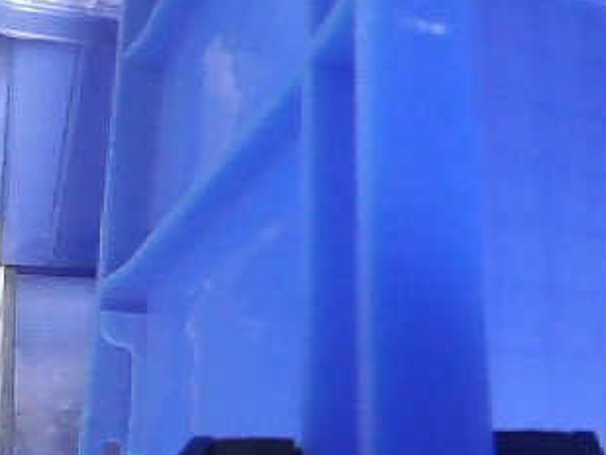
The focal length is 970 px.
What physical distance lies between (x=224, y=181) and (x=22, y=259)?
40.5cm

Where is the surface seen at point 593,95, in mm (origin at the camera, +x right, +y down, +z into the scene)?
(99, -45, 320)

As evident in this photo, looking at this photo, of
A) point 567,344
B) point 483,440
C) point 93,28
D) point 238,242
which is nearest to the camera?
point 483,440

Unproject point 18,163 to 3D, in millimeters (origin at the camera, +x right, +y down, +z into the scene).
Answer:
(-144, -32, 498)

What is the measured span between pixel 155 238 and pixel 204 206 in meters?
0.045

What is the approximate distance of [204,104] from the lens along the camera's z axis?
0.649ft

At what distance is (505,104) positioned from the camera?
0.326 metres

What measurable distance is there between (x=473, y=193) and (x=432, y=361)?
0.065 feet

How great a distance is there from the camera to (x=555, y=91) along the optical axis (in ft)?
1.052

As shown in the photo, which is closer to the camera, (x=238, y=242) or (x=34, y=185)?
(x=238, y=242)

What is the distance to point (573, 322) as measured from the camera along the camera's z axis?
0.289 metres

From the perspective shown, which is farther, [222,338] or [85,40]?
[85,40]

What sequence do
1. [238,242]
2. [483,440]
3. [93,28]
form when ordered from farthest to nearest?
[93,28] > [238,242] > [483,440]

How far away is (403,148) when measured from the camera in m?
0.100

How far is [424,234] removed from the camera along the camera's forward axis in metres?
0.098

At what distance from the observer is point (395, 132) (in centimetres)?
10.1

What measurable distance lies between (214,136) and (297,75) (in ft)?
0.245

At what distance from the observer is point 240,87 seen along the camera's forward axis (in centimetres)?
16.6

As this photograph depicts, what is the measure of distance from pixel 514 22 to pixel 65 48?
7.99 inches

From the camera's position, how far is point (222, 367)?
0.576 feet

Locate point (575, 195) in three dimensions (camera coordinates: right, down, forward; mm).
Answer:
(90, -10, 309)

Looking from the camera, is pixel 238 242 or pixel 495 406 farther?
pixel 495 406
